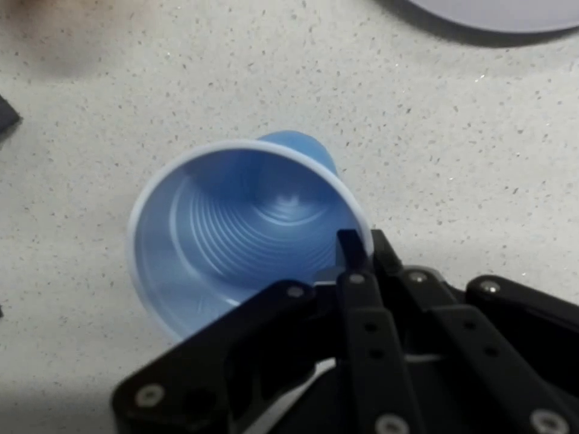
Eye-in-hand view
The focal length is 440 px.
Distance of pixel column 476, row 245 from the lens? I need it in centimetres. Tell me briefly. 31.2 cm, roughly.
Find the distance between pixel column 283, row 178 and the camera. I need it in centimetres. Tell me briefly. Roughly 23.6 cm.
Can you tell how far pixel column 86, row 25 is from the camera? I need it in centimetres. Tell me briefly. 28.5 cm or so.
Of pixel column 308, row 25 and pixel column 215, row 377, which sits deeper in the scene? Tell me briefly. Pixel column 308, row 25.
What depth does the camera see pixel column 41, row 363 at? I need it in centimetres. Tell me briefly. About 36.6 cm from the camera.
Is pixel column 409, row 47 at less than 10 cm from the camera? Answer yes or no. No.
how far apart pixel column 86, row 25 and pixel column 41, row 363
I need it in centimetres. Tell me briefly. Estimated: 27.1 cm.
